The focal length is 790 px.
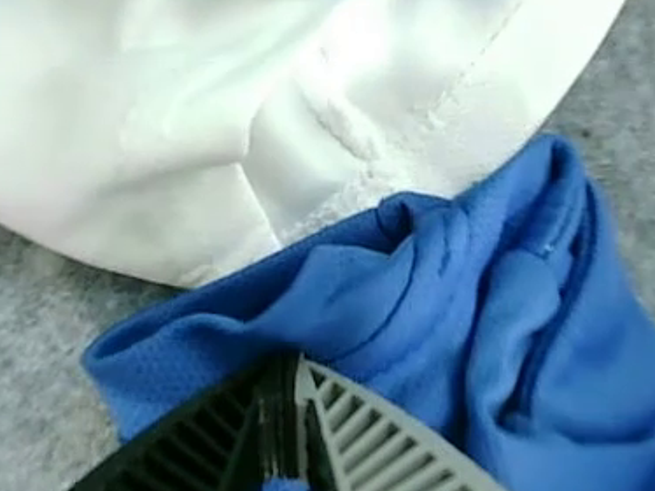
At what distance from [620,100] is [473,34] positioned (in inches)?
1.15

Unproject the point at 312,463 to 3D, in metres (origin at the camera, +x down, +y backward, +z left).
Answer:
(0.030, -0.110, 0.002)

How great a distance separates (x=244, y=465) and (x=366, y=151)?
0.053 m

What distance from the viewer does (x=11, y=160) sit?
118 millimetres

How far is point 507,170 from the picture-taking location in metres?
0.134

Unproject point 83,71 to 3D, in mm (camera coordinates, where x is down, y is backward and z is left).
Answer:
(-26, -120, 37)

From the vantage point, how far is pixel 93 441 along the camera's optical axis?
5.26 inches

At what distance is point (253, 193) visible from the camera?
12.5cm

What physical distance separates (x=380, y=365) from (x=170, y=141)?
0.049 metres

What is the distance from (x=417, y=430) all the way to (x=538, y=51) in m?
0.069

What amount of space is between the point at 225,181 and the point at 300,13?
2.9 cm

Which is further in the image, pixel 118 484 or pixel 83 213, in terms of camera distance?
pixel 83 213

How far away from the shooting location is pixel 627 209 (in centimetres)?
14.3

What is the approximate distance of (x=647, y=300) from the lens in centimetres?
14.6

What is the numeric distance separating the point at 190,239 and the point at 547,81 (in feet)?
0.215

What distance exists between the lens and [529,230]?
0.449ft

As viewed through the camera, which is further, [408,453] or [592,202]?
[592,202]

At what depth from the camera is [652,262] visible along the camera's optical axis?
0.476ft

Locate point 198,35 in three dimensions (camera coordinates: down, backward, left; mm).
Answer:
(-32, -123, 20)

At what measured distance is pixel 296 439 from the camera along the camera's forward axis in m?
0.116
